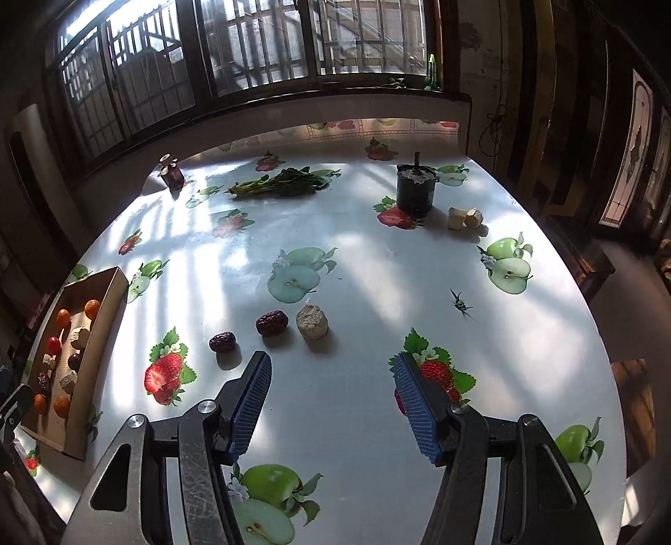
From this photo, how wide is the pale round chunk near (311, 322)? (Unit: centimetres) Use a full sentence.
The width across the pale round chunk near (311, 322) works out to 2.7cm.
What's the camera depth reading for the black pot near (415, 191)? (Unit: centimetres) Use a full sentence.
Looking through the camera, the black pot near (415, 191) is about 33.1cm away.
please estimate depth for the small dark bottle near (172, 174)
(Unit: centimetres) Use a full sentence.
The range from the camera to the small dark bottle near (172, 174) is 55.4cm.
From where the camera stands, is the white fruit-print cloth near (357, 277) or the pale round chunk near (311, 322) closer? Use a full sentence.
Of the white fruit-print cloth near (357, 277) and the pale round chunk near (311, 322), the lower depth value goes to the pale round chunk.
